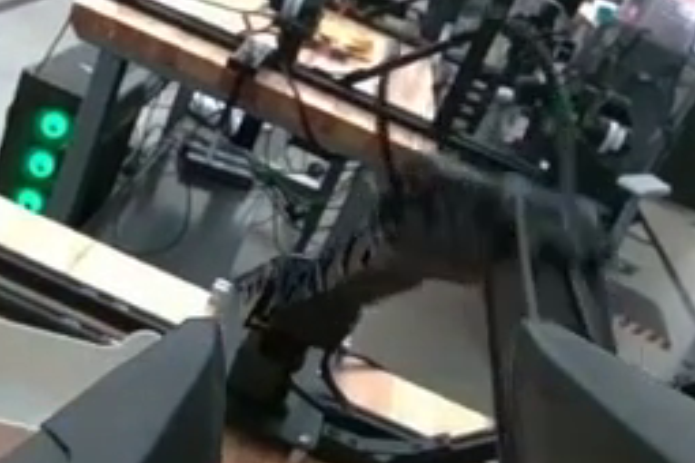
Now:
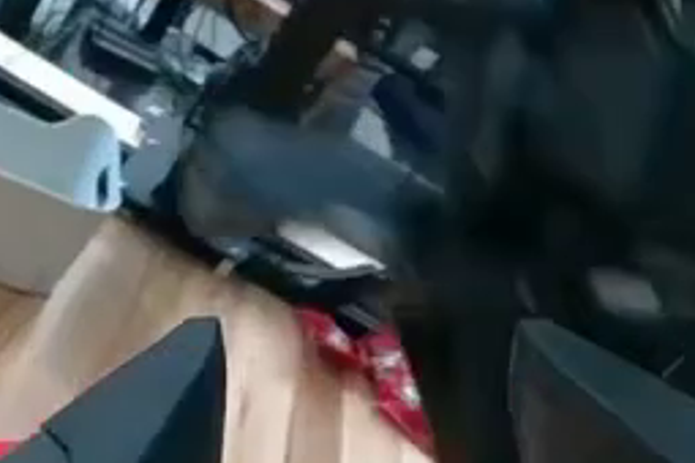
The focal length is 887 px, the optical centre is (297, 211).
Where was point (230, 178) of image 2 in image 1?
moved
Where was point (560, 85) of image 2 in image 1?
moved
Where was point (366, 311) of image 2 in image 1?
out of view
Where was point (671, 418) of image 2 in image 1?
on the gripper
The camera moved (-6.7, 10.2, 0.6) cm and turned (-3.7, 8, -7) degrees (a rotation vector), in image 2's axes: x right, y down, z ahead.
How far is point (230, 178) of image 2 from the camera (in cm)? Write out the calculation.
Match in image 1: it moved, so can't triangulate
Depth by eye ≈ 19.9 cm
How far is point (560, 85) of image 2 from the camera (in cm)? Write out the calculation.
Match in image 1: it moved, so can't triangulate
Depth by eye ≈ 21.8 cm
